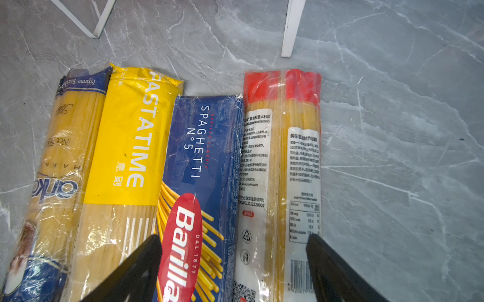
If the photo were cut along a vertical line running between the Barilla pack at (199, 193) and the bright yellow pack at (118, 215), which piece would hold the Barilla pack at (199, 193), the left or right one?
a: right
b: left
a
Suppose the robot spins its wrist half a turn around the camera's viewing axis. Would the bright yellow pack at (118, 215) then appear left or right of the Barilla pack at (199, 193)?
a: right
b: left
a
